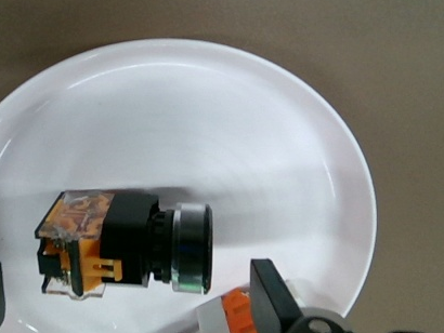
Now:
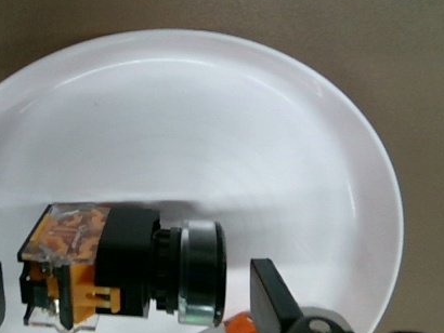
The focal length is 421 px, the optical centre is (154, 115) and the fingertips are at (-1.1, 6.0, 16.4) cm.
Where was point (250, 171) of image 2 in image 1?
[239, 160]
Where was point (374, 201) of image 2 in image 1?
[350, 186]
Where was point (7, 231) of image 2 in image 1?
[26, 214]
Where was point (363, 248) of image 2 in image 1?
[342, 228]
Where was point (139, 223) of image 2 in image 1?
[138, 206]
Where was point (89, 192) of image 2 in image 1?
[96, 180]
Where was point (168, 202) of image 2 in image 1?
[166, 188]
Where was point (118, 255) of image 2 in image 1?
[119, 232]
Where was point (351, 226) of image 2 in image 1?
[331, 208]
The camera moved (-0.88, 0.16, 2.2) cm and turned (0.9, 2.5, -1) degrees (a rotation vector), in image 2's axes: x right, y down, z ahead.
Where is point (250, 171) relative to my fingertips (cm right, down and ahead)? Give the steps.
Match in image 1: (239, 160)
Lens distortion: small
Corrected for the turn = (239, 160) rotated by (-0.9, -2.5, 1) degrees = (219, 168)
Disparity in x = 219 − 250 = -31 px
Pixels from centre = 219 − 154 = 65 px
Depth = (focal length × move right − pixels from centre × move ahead) / disparity = (421 × (-0.88) − 65 × 2.2) / (-31) = (-370.48 − 143) / (-31) = -513.48 / (-31) = 16.6 cm
Right of the camera = (x − centre x) × depth / focal length = (250 − 154) × 16.6 / 421 = 3.8 cm
Down from the camera = (y − centre y) × depth / focal length = (171 − 115) × 16.6 / 421 = 2.2 cm
Offset = (right, down, depth) − fingertips = (3.8, 2.2, 16.6) − (-1.1, 6.0, 16.4) = (4.9, -3.8, 0.2) cm
Between the fingers? no
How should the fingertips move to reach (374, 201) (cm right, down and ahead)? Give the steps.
Match in image 1: (350, 186)
Lens distortion: small
Corrected for the turn = (350, 186) rotated by (-0.9, -2.5, 1) degrees = (327, 195)
Disparity in x = 327 − 374 = -47 px
Pixels from centre = 327 − 154 = 173 px
Depth = (focal length × move right − pixels from centre × move ahead) / disparity = (421 × (-0.88) − 173 × 2.2) / (-47) = (-370.48 − 380.6) / (-47) = -751.08 / (-47) = 16.0 cm
Right of the camera = (x − centre x) × depth / focal length = (374 − 154) × 16.0 / 421 = 8.4 cm
Down from the camera = (y − centre y) × depth / focal length = (201 − 115) × 16.0 / 421 = 3.3 cm
Offset = (right, down, depth) − fingertips = (8.4, 3.3, 16.0) − (-1.1, 6.0, 16.4) = (9.5, -2.7, -0.4) cm
Between the fingers? no
